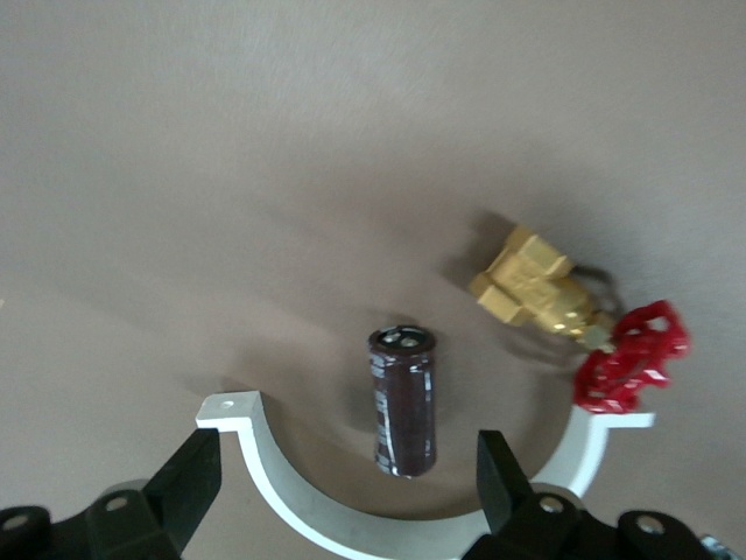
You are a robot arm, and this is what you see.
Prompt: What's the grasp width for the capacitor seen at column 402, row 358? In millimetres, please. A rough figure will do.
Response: Around 25 mm

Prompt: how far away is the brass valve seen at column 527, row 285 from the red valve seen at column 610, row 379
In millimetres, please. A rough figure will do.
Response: Around 46 mm

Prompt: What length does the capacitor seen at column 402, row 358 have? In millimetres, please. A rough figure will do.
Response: Around 67 mm

